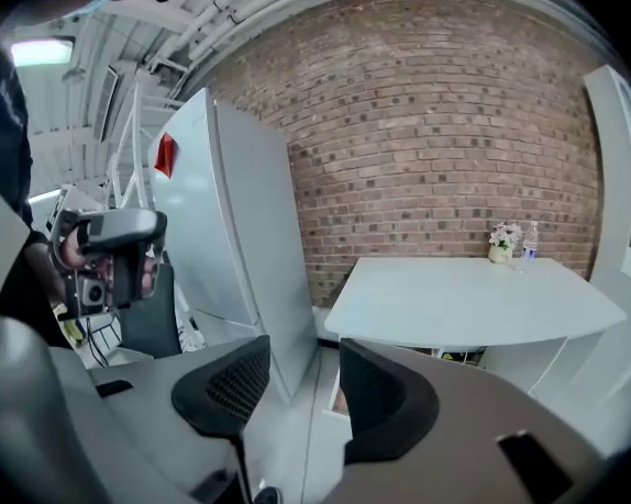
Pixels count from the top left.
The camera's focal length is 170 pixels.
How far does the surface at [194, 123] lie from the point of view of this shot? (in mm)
372mm
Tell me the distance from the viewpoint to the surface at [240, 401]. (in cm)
6.6cm
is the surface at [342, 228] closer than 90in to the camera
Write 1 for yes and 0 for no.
1
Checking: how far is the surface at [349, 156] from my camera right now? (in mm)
795mm
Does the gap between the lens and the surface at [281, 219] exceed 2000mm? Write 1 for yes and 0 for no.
0
